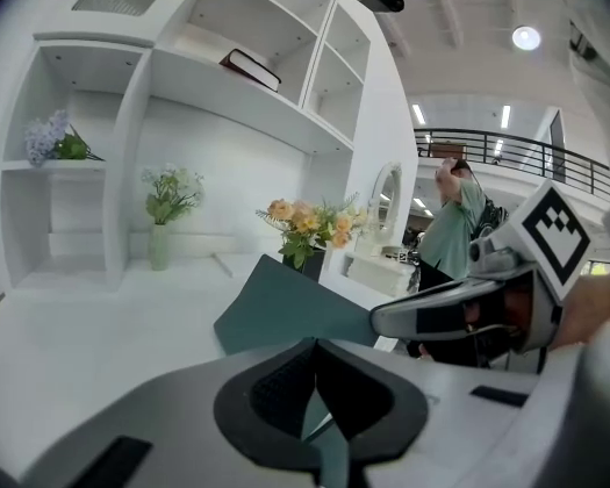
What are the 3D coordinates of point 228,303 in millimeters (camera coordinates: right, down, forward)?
(-170, 130, 358)

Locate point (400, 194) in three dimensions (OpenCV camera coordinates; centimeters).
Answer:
(99.6, -53.4, 167.9)

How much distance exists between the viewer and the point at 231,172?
613 millimetres

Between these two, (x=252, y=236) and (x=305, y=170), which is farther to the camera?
(x=305, y=170)

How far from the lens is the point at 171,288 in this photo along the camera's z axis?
35.2 cm

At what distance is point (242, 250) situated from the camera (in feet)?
2.306

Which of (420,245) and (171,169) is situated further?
(420,245)

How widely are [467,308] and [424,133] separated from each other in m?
5.545

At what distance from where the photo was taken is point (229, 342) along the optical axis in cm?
22.9

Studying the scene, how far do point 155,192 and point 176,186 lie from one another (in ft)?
0.263

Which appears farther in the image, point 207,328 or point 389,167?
point 389,167

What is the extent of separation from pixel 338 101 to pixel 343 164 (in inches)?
13.01

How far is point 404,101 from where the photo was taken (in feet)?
4.722

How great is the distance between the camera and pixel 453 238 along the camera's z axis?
991 mm

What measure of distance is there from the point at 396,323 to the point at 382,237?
1.627 metres

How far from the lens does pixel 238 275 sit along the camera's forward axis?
1.633 ft

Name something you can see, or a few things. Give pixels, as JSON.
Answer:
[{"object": "cover", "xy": [281, 303]}]

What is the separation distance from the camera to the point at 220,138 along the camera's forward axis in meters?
0.548
